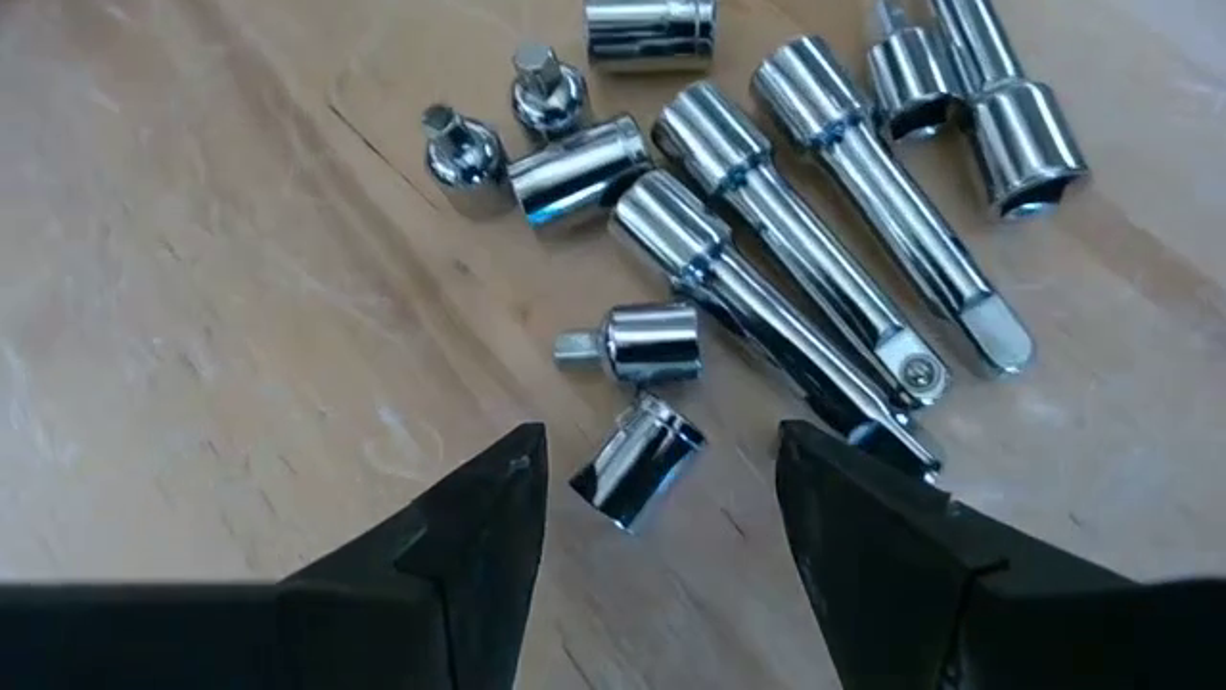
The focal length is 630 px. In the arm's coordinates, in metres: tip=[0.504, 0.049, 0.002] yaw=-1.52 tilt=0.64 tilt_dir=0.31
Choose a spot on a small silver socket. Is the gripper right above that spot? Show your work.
Small silver socket: at (636, 460)
Spot straight below the gripper: (670, 446)
Gap right in the picture ≈ -0.006 m
Gap up in the picture ≈ -0.002 m
Picture right, in the arm's axes = (cos(yaw), sin(yaw)) = (cos(-1.52), sin(-1.52)) = (0.051, -0.999)
Picture up, in the arm's axes = (-sin(yaw), cos(yaw)) = (0.999, 0.051)
Move = gap right × picture right + gap up × picture up = -0.006 × (0.051, -0.999) + (-0.002) × (0.999, 0.051) = (-0.002, 0.006) m
Target = tip + move = (0.504, 0.049) + (-0.002, 0.006) = (0.502, 0.055) m
Length of the move = √((-0.002)² + 0.006²) = 0.006 m
Lined up (within 0.02 m)? 0.006 < 0.02, so yes
